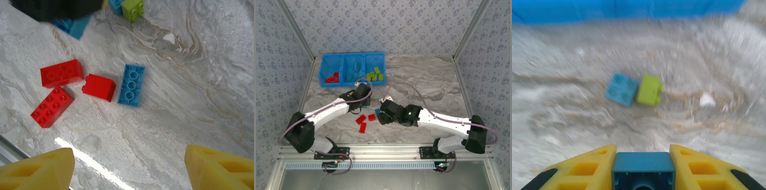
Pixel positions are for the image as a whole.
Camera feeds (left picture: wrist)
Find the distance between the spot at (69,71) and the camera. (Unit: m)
Looks like 0.250m.
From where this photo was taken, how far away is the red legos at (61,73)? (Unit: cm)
Its depth is about 25.0cm.
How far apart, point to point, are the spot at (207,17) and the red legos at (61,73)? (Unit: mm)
Somewhere around 265mm.
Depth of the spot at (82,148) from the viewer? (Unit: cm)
Roughly 24.6cm.
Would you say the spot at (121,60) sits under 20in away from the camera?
yes
